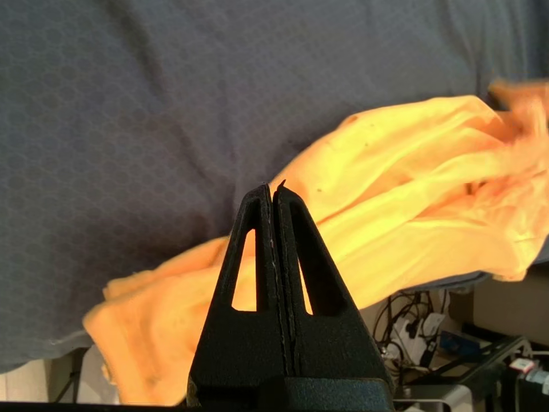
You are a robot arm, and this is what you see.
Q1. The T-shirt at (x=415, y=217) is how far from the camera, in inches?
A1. It's about 12.6 inches away.

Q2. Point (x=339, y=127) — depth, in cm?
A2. It's about 25.8 centimeters away.

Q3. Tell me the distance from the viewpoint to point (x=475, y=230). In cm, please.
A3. Point (x=475, y=230) sits about 37.7 centimeters away.

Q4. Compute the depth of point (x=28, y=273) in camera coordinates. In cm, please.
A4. The camera is 16.0 centimeters from point (x=28, y=273).

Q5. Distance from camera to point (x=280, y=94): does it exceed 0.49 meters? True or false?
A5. false

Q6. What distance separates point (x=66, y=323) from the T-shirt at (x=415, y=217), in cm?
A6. roughly 27.0 centimeters

